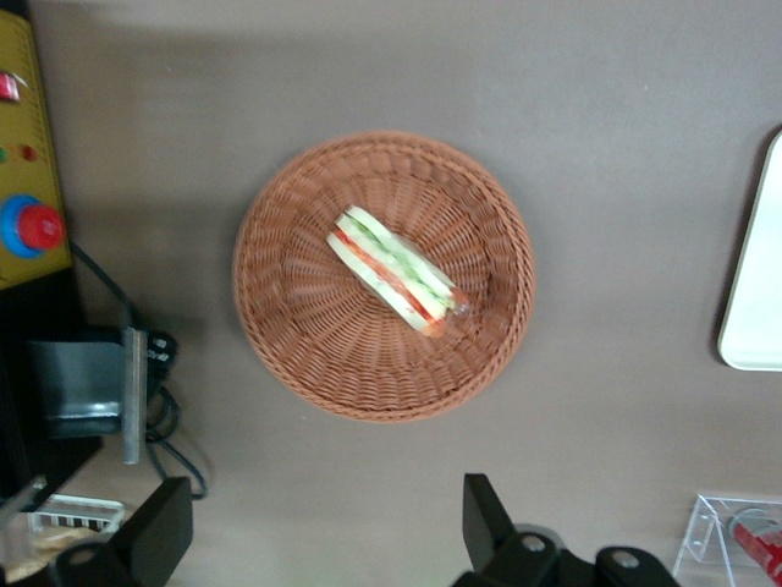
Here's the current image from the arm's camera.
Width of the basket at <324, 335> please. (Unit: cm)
29.2cm

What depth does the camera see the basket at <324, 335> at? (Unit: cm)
51.9cm

